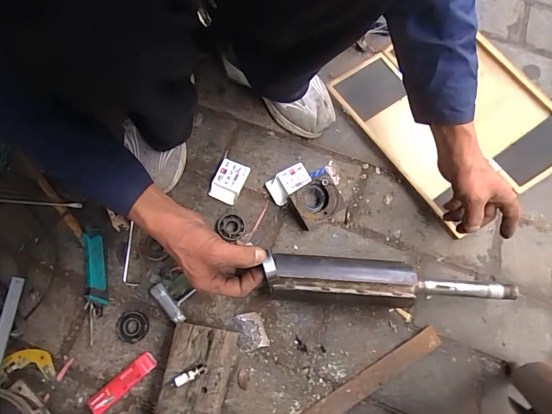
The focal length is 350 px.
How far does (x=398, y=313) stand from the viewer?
59.1 centimetres

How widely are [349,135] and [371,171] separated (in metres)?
0.080

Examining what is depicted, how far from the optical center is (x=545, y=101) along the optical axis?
2.270 feet

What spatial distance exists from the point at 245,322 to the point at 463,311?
1.170 feet

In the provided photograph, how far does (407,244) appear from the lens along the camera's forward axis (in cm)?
63.0

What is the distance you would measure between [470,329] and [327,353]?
23.8 centimetres

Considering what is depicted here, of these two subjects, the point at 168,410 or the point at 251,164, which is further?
the point at 251,164

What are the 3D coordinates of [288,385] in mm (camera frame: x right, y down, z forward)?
(17, 271, 534)

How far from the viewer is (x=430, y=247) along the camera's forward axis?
63.0 centimetres

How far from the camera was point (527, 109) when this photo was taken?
0.694m

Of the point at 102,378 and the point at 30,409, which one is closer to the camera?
the point at 30,409

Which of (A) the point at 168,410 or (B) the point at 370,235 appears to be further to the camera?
(B) the point at 370,235

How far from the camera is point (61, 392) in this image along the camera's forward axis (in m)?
0.504

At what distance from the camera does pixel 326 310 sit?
0.576 metres

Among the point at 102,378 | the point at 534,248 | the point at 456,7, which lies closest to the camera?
the point at 456,7

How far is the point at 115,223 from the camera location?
0.552 m

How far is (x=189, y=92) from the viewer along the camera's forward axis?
523 mm

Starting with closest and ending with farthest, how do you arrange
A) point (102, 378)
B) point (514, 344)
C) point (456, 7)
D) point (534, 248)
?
1. point (456, 7)
2. point (102, 378)
3. point (514, 344)
4. point (534, 248)

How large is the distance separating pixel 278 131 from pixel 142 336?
0.431m

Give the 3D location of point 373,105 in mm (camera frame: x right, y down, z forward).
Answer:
(201, -211, 749)

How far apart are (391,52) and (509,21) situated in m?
0.311

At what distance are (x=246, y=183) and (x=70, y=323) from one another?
0.372m

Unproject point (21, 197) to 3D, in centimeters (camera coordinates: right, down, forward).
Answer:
(-46.8, -1.7, 59.6)
